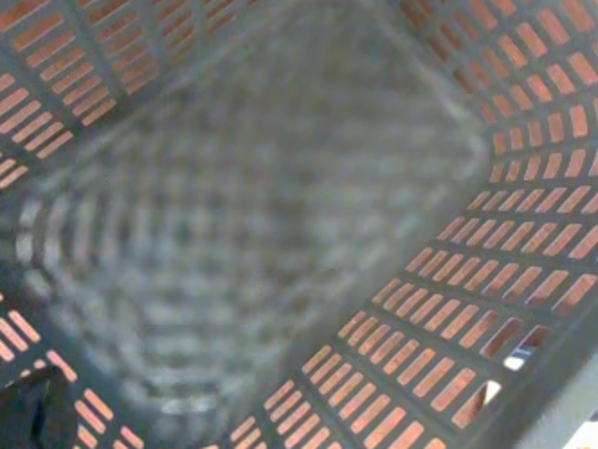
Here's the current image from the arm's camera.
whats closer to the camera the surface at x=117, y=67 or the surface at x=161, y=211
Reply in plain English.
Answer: In the comparison between the surface at x=117, y=67 and the surface at x=161, y=211, the closer to the camera is the surface at x=117, y=67.
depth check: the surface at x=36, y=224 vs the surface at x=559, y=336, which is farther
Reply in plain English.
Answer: As for the surface at x=36, y=224 and the surface at x=559, y=336, the farther away is the surface at x=36, y=224.
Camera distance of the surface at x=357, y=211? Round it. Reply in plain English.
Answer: The surface at x=357, y=211 lies at roughly 47 cm from the camera.
